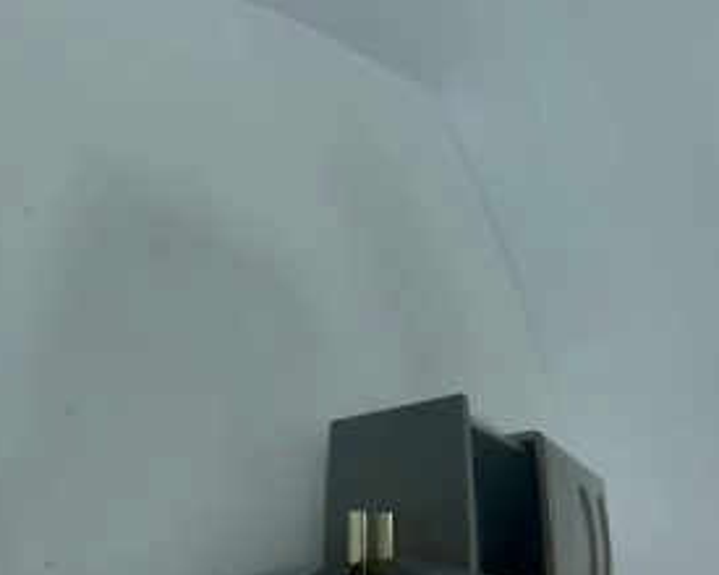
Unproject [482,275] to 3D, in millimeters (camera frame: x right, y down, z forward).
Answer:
(125, -14, 399)

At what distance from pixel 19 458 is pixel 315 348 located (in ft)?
0.377

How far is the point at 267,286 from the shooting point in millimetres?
158

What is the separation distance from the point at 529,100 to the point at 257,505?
20.07 inches

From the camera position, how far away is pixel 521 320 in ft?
1.573

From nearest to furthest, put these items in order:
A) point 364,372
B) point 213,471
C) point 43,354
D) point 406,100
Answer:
point 43,354 < point 213,471 < point 364,372 < point 406,100

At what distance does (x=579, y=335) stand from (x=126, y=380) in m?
0.531

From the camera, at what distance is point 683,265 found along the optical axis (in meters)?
0.407

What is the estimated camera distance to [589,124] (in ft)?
1.397

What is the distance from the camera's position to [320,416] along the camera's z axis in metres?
0.153

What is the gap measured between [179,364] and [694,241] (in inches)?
21.28

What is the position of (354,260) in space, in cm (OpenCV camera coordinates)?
(-0.3, -1.5, 21.6)

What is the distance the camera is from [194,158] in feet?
0.494

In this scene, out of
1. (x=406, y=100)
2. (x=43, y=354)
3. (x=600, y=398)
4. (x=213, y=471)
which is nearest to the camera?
(x=43, y=354)

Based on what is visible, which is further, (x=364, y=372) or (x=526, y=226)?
(x=526, y=226)

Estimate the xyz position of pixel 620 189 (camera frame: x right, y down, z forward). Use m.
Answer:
(0.306, -0.127, 0.426)

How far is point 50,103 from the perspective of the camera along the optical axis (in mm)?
108

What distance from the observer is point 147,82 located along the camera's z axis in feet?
0.473

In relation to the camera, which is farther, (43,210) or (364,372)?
(364,372)

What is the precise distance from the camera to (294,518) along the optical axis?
0.406 ft

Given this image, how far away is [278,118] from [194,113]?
5.7 cm

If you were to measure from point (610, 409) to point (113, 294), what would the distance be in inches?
23.39

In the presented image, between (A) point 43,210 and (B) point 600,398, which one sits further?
(B) point 600,398
